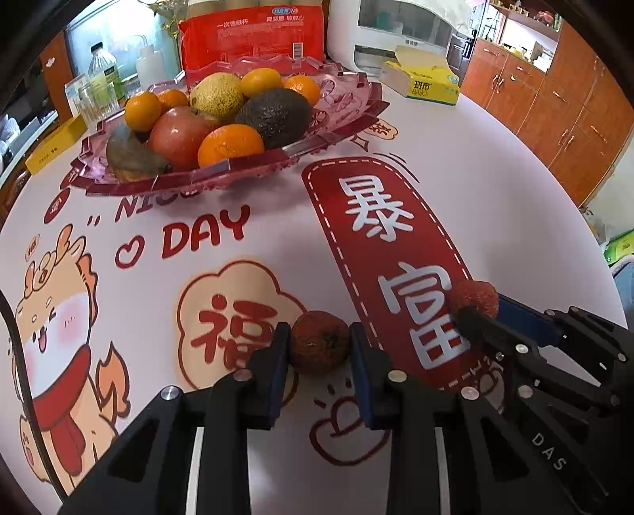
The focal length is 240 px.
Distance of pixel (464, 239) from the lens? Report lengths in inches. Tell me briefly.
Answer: The picture puts pixel (464, 239) at a depth of 6.9 inches.
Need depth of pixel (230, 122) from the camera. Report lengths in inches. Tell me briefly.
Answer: In camera coordinates, pixel (230, 122) has a depth of 7.4 inches.
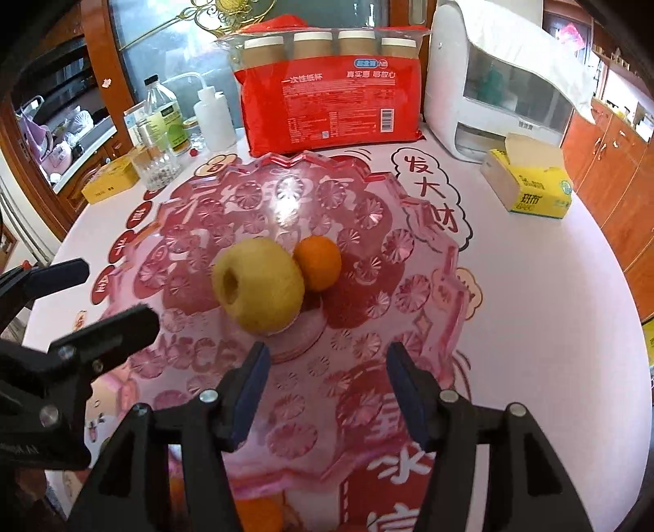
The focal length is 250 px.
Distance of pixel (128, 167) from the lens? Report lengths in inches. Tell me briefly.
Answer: The picture puts pixel (128, 167) at a depth of 13.8 inches.
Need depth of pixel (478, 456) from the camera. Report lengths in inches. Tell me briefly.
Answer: In camera coordinates, pixel (478, 456) has a depth of 5.3 inches.
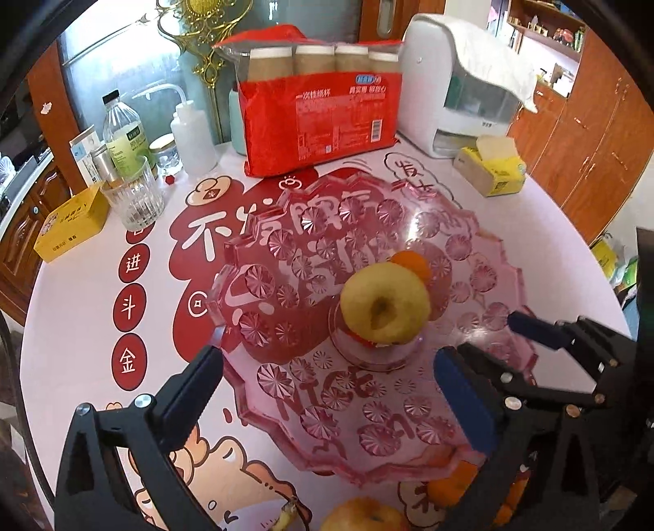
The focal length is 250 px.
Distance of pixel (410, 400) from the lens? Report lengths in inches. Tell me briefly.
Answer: The picture puts pixel (410, 400) at a depth of 7.7 inches.
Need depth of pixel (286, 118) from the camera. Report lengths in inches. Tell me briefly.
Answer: In camera coordinates, pixel (286, 118) has a depth of 11.1 inches.
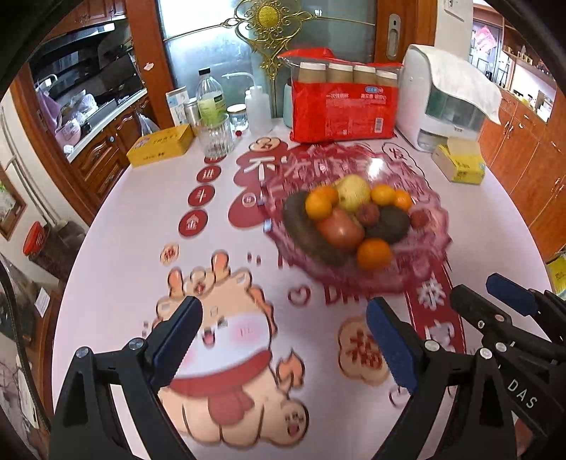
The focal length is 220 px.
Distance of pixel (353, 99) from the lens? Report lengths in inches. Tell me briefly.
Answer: The picture puts pixel (353, 99) at a depth of 15.5 inches.
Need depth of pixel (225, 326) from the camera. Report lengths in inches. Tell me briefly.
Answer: In camera coordinates, pixel (225, 326) has a depth of 10.0 inches.
